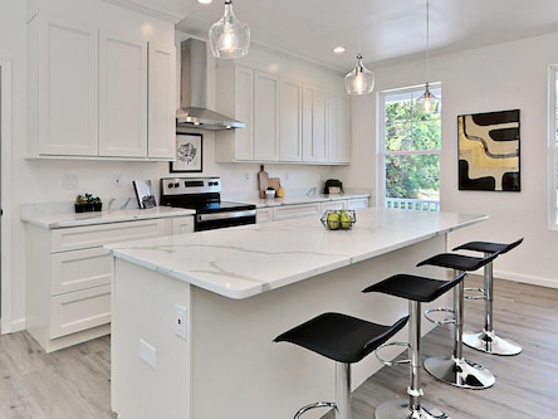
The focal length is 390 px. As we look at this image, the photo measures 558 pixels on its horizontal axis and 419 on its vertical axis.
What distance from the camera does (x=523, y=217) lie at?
15.5 feet

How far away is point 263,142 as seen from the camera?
467 centimetres

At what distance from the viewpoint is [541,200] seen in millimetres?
4598

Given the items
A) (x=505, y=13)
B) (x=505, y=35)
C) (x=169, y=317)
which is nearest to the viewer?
(x=169, y=317)

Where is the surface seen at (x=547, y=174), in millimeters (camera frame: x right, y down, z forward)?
(2978, -407, 4541)

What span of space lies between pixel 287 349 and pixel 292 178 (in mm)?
3907

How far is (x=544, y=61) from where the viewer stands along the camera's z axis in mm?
4431

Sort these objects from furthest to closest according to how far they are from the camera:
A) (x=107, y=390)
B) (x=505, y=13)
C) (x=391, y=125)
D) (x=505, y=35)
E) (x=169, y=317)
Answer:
(x=391, y=125)
(x=505, y=35)
(x=505, y=13)
(x=107, y=390)
(x=169, y=317)

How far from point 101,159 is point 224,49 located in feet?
5.70

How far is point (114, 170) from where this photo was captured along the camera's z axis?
3497 mm

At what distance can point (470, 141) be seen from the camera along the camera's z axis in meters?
4.99

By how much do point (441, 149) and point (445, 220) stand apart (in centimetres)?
270

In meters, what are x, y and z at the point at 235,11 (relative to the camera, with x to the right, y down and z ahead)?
(-0.41, -1.84, 3.48)

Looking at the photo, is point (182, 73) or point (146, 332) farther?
point (182, 73)

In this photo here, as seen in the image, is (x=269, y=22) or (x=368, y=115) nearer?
(x=269, y=22)

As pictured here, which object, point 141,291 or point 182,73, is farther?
point 182,73

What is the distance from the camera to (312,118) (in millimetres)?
5335

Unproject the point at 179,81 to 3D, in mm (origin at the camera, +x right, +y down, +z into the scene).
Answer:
(-1071, -1369, 3971)

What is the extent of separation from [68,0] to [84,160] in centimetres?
126

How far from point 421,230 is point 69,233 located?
2.36m

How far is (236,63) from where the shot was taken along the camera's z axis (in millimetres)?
4248

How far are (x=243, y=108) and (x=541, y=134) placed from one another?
3.36 meters

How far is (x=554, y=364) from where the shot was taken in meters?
2.77
